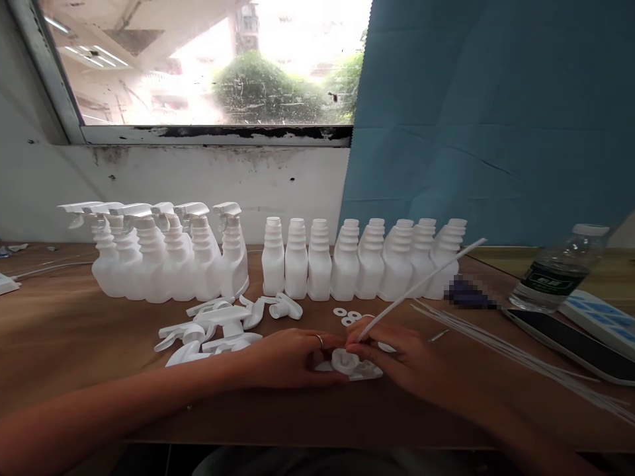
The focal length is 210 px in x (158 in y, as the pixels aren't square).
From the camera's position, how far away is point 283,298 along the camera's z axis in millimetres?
413

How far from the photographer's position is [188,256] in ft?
1.227

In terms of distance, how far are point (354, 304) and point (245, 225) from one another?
481 millimetres

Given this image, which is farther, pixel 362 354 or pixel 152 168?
pixel 152 168

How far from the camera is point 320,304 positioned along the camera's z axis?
43.4cm

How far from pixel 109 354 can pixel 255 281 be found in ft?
0.954

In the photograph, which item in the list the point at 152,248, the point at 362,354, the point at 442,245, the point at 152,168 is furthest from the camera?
the point at 152,168

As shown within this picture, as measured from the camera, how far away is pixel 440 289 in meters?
0.482

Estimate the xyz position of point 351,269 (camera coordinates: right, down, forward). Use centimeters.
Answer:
(6.4, 8.2, 43.0)

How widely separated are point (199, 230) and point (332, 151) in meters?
0.488

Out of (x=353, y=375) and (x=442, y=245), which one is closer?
(x=353, y=375)

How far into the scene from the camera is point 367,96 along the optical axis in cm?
58.2

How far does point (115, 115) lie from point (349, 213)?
2767 millimetres

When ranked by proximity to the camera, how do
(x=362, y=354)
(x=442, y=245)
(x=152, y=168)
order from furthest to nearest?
(x=152, y=168), (x=442, y=245), (x=362, y=354)

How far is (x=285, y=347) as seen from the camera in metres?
0.237

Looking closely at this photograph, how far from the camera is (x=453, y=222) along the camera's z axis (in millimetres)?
450

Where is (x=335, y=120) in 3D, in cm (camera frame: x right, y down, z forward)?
(4.7, -45.3, 63.4)

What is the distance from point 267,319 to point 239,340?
8.0 cm

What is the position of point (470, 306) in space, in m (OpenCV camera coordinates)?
(0.303, 0.183, 0.482)

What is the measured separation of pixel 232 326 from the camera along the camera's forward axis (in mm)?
318

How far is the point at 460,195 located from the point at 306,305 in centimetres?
65.7

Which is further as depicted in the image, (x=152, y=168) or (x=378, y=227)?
(x=152, y=168)

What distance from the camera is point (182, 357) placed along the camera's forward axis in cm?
25.6
